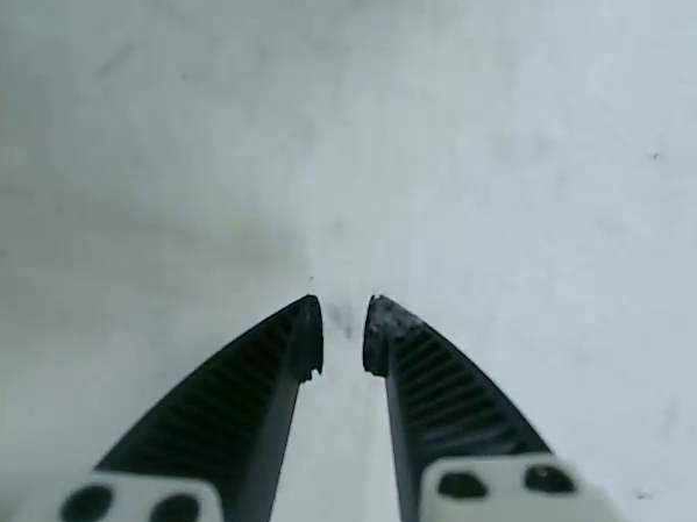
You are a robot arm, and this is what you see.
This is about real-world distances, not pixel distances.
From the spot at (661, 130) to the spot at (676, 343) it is seven centimetres.
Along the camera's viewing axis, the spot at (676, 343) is eighteen centimetres out.
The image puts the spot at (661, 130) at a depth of seventeen centimetres.
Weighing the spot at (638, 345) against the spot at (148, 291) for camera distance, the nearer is the spot at (148, 291).
